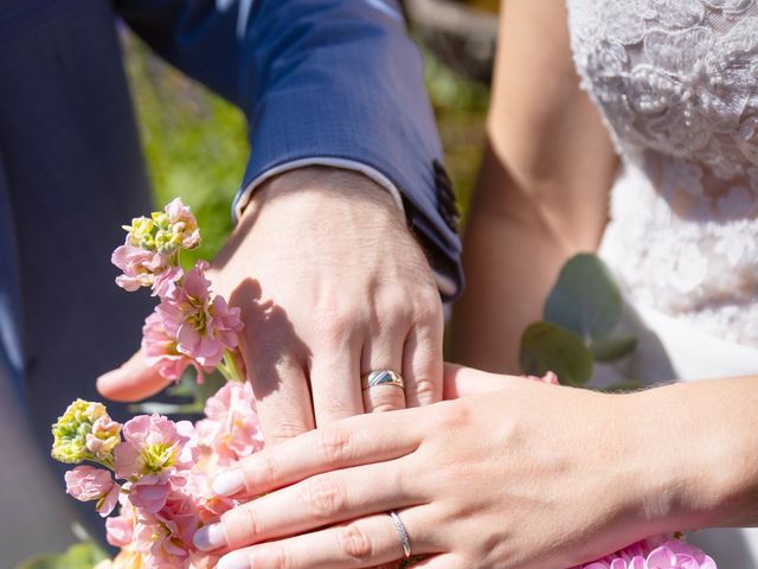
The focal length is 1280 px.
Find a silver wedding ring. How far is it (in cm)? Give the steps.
Location: (402, 534)
Edge pixels: (393, 510), (410, 556)
Size in the image = sqrt((410 - 393)^2 + (556 - 510)^2) = 49 px
True size: about 1.8 cm
Distance from the camera = focal length * true size / size in the image = 1280 * 1.8 / 49 = 47.0 cm
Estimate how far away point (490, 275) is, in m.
0.68
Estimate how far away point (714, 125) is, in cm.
54.2
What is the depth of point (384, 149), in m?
0.56
